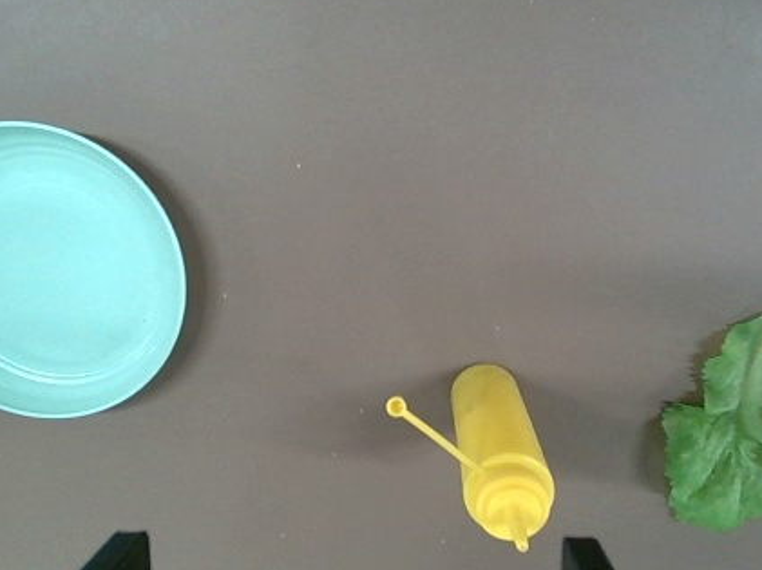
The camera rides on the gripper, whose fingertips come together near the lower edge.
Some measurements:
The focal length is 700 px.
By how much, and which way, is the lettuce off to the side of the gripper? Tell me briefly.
Looks like 25.4 centimetres to the right.
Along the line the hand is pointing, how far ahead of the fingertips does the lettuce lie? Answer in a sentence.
I'd say 32.2 centimetres.
